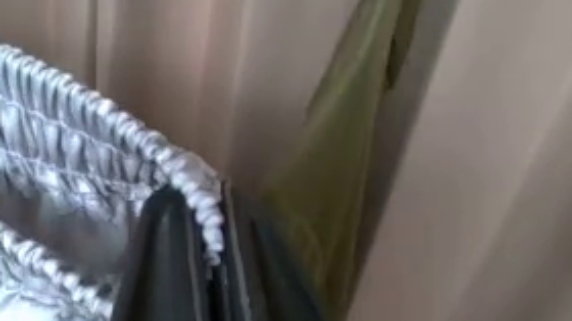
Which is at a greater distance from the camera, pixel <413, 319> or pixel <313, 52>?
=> Pixel <413, 319>.
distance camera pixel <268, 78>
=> 67.7 centimetres.
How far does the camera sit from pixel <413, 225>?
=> 70.7 centimetres.
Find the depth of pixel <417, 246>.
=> 71.7 centimetres.
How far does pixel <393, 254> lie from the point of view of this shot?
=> 73.2 centimetres.
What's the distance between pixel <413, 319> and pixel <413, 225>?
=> 12.0 centimetres.
